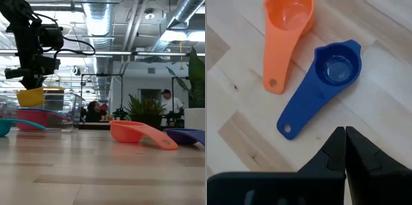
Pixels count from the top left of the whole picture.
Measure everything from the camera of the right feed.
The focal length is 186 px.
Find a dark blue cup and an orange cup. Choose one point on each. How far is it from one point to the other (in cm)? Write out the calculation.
Dark blue cup: pixel (323, 85), depth ≈ 20.3 cm
Orange cup: pixel (285, 34), depth ≈ 20.8 cm
Difference in the image plane ≈ 7.2 cm
Depth difference = 20.8 − 20.3 = 0.5 cm
Total distance = √(difference in the image plane² + depth difference²) = √(7.2² + 0.5²) = 7.2 cm
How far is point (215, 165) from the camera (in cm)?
22.5
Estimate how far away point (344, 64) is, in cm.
22.2
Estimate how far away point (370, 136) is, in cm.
20.7
